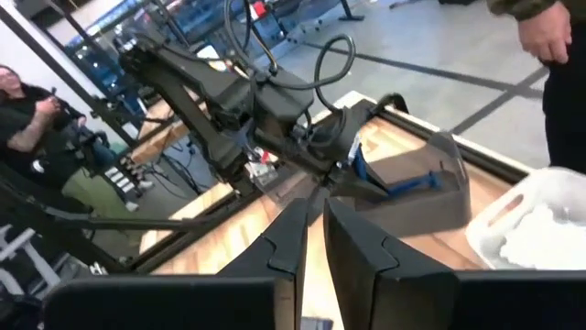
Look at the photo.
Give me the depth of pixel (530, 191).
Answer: I'd say 13.5 inches.
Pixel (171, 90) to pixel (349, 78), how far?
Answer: The distance is about 107.3 inches.
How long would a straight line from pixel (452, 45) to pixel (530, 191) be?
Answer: Best guess: 103.8 inches.
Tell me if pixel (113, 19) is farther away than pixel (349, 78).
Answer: yes
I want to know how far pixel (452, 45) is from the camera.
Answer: I'd say 98.8 inches.
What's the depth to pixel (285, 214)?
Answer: Maybe 3.6 inches.
